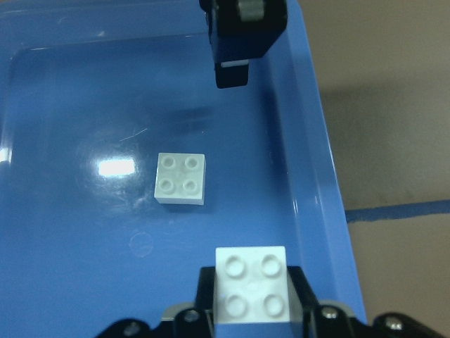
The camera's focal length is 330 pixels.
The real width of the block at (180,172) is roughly 3.3 centimeters.
